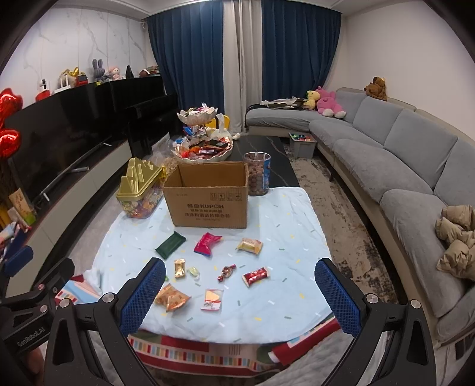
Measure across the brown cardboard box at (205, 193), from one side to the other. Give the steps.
Real size ≈ 20.5 cm
Edges: (204, 227), (206, 163)
Size in pixels = √((206 − 204)² + (227 − 163)²) = 64 px
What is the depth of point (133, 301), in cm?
6.6
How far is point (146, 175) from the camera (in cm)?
59.3
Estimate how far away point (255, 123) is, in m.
1.968
